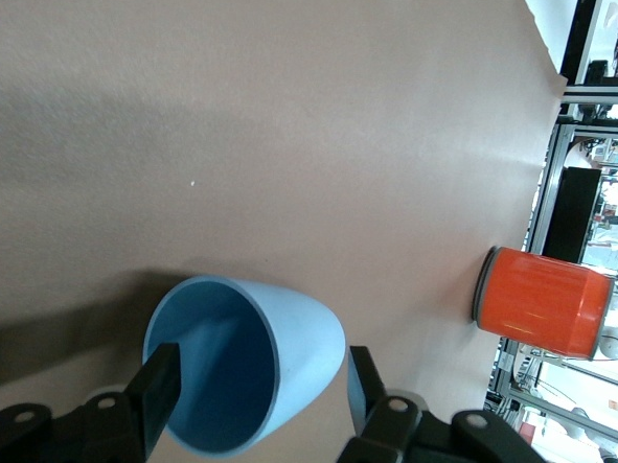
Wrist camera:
What depth does the camera see the light-blue cup at? -> Seen from the camera, the light-blue cup lies at a depth of 0.240 m.
Exercise: find the lateral displacement from the fingertips to the light-blue cup. -> Measured left/right from the fingertips, the light-blue cup sits 0.006 m to the left.
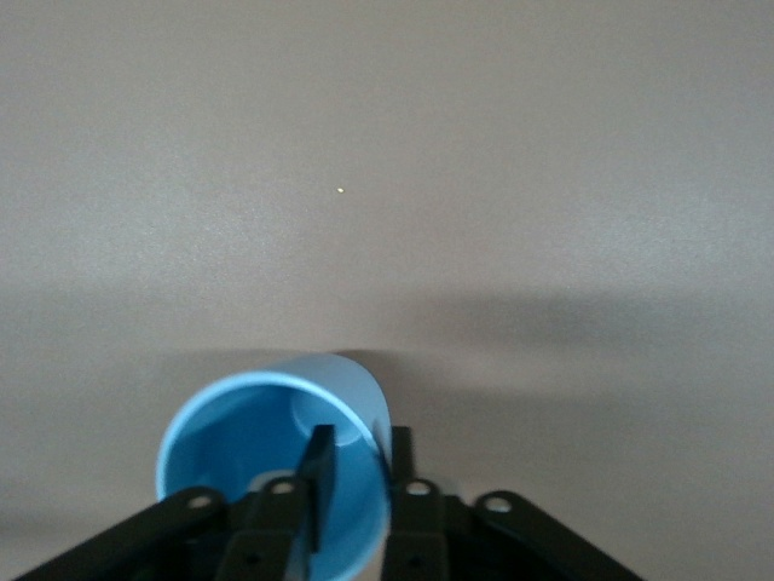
What depth does the camera see the light-blue cup at? -> Seen from the camera, the light-blue cup lies at a depth of 0.205 m.
Exercise: find the lateral displacement from the fingertips to the light-blue cup. -> Measured left/right from the fingertips, the light-blue cup sits 0.053 m to the left.
